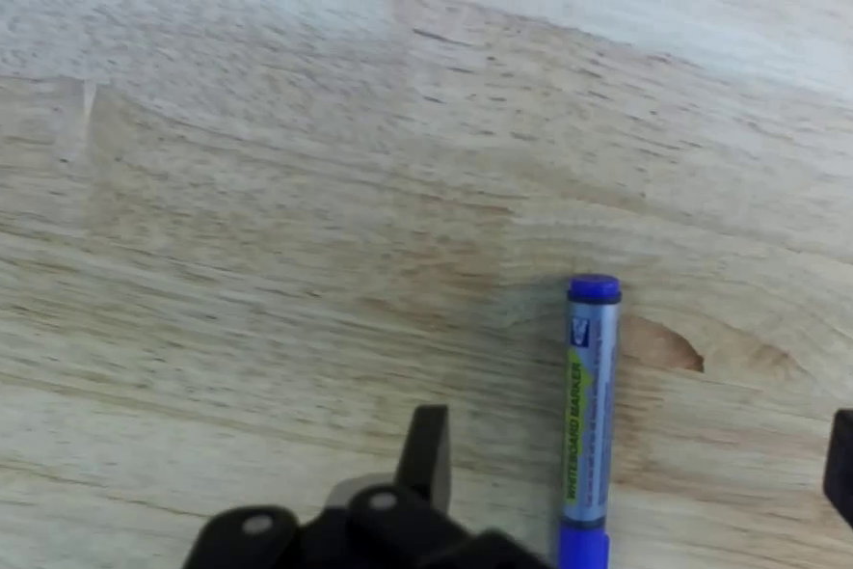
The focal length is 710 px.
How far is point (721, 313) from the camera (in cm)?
25.8
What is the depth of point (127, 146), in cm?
23.4
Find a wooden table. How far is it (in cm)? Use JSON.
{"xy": [179, 251], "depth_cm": 24.4}
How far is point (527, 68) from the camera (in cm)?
23.2
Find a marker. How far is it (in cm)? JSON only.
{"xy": [587, 423], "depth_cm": 24.9}
